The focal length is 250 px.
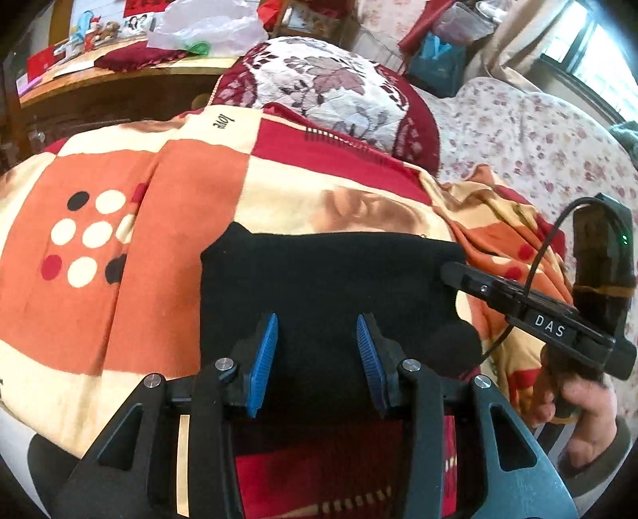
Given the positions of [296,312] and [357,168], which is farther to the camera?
[357,168]

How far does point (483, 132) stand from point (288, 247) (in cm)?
68.6

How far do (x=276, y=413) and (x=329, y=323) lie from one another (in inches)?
2.44

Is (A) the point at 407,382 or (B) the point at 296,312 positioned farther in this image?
(B) the point at 296,312

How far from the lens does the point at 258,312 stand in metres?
0.140

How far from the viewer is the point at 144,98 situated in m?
0.452

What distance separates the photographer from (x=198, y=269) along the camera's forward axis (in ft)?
0.570

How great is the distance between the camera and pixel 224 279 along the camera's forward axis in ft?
0.490

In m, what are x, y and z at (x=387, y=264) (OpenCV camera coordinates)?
(0.050, 0.003, 0.167)

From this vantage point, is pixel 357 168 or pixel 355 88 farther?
pixel 355 88

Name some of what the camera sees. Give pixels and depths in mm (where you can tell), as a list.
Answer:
- floral pillow (327, 92): 393 mm
- flowered sheet (538, 132)
- cluttered wooden desk (119, 76)

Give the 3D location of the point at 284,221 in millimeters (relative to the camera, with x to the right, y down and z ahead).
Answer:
(-31, -39, 242)

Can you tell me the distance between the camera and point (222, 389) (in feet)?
0.217

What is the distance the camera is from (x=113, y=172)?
0.199 metres

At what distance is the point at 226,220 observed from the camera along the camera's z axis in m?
0.216

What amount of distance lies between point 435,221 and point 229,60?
2.200 feet

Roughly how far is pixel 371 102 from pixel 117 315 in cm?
53.1

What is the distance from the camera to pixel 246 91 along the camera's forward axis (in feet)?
1.193
